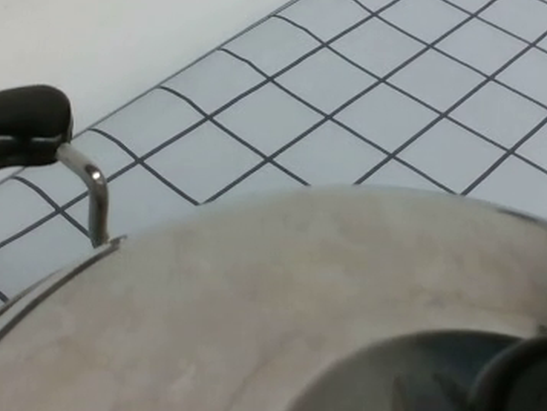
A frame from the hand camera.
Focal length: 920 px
- What is the distance between the surface at [293, 115] and the surface at [465, 77], measured point to point (cm)?
= 12.0
- Tell which is farther away: the surface at [365, 118] or the surface at [39, 263].
= surface at [365, 118]
- Can you tell how far the surface at [270, 115] is from the camera (cm)?
= 54.6
- What depth would a depth sensor at the camera report for the surface at [293, 115] (cm)?
= 54.8
- what depth is the surface at [524, 37] at
(Unit: cm)
= 63.5
